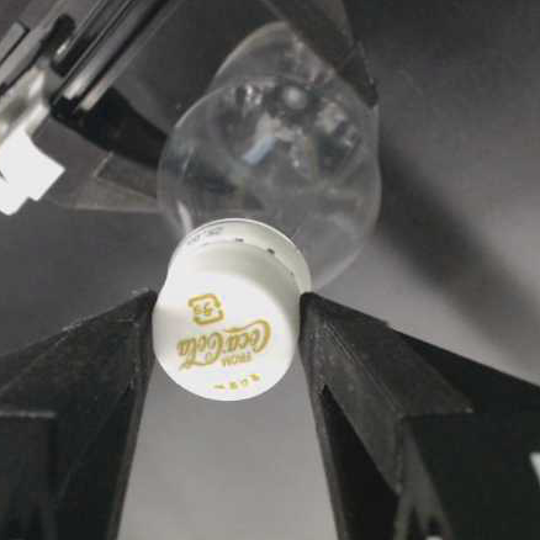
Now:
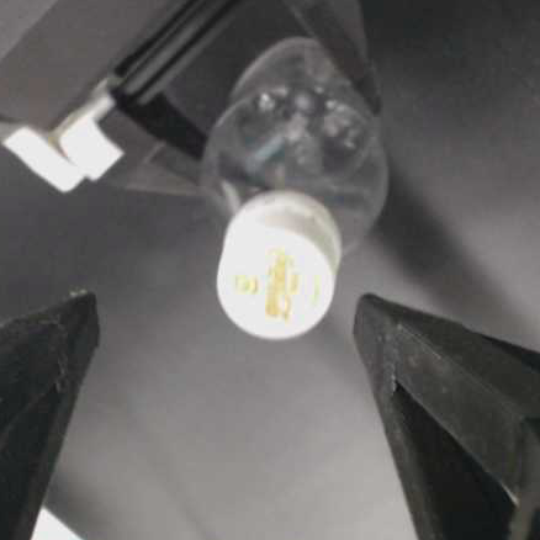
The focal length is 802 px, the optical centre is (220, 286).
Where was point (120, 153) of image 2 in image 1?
[60, 169]
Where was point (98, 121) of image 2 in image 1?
[31, 133]
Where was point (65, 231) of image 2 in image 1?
[41, 251]
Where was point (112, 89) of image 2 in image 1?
[49, 93]
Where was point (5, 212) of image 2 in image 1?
out of view
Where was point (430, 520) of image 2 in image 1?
on the gripper
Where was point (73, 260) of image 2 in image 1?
[52, 283]
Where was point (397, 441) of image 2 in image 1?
on the gripper
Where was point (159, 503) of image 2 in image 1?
[169, 538]
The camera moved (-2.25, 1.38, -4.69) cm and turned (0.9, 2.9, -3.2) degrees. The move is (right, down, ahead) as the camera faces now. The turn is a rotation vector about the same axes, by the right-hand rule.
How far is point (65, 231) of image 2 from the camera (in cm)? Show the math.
Same point in image 1: (41, 251)
Lens distortion: small
Corrected for the turn = (41, 251) rotated by (-0.9, -2.9, 3.2) degrees = (0, 252)
Disparity in x = 0 − 65 = -65 px
Pixels from centre = 0 − 220 = -220 px
Depth = (focal length × move right − pixels from centre × move ahead) / disparity = (802 × (-2.25) − (-220) × (-4.69)) / (-65) = (-1804.5 − 1031.8) / (-65) = -2836.3 / (-65) = 43.6 cm
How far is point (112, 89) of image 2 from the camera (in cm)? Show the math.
Same point in image 1: (49, 93)
Lens distortion: small
Corrected for the turn = (49, 93) rotated by (-0.9, -2.9, 3.2) degrees = (18, 94)
Disparity in x = 18 − 112 = -94 px
Pixels from centre = 18 − 220 = -202 px
Depth = (focal length × move right − pixels from centre × move ahead) / disparity = (802 × (-2.25) − (-202) × (-4.69)) / (-94) = (-1804.5 − 947.38) / (-94) = -2751.88 / (-94) = 29.3 cm
